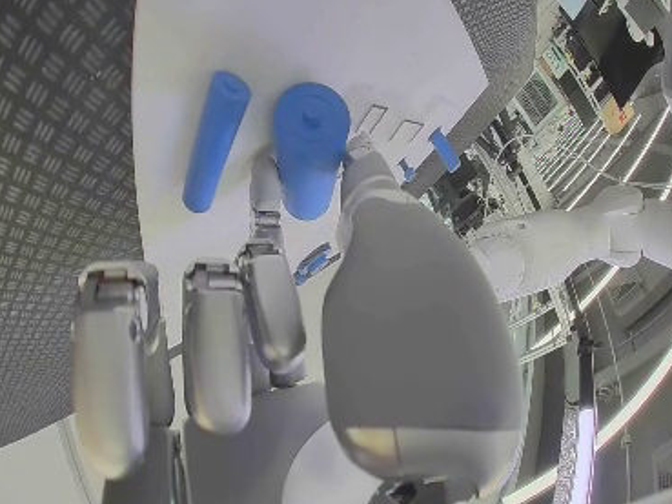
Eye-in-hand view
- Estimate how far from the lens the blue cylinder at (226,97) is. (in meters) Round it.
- about 0.07 meters
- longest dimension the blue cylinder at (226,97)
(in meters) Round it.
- about 0.05 meters
